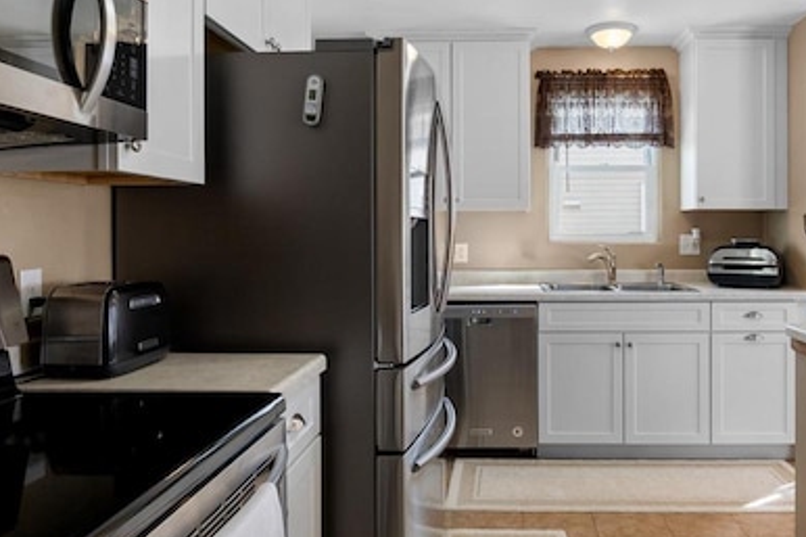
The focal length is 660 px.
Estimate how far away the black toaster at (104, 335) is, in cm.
143.9
